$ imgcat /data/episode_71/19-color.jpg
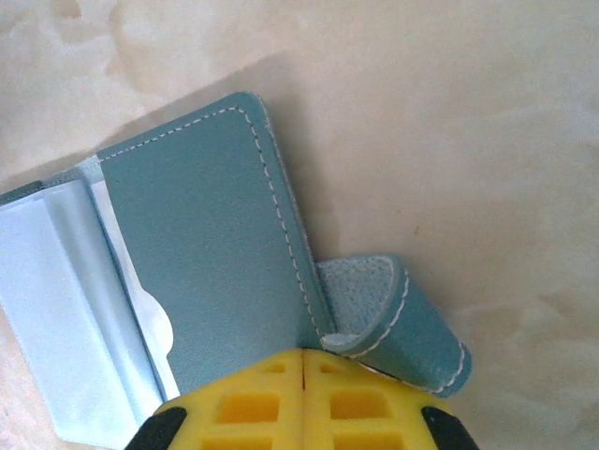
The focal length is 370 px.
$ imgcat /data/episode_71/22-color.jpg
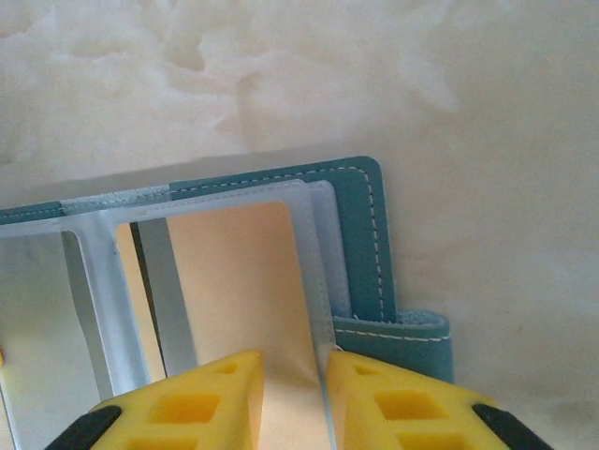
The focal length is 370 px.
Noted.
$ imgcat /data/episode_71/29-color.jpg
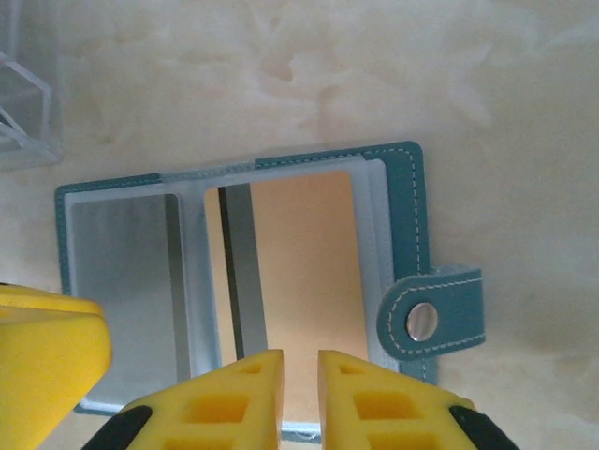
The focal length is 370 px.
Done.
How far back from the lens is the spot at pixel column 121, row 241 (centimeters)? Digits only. 14.9
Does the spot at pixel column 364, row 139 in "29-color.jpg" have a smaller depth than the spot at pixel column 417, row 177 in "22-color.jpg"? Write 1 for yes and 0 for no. 0
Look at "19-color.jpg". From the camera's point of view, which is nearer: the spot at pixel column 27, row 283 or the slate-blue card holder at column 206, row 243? slate-blue card holder at column 206, row 243
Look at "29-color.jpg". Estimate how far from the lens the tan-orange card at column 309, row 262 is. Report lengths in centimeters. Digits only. 12.7
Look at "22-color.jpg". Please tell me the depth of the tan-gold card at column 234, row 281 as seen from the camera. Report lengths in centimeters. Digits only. 9.6
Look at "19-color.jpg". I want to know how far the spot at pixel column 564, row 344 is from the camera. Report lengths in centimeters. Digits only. 6.5
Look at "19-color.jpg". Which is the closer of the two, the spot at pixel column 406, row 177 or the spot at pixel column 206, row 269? spot at pixel column 406, row 177
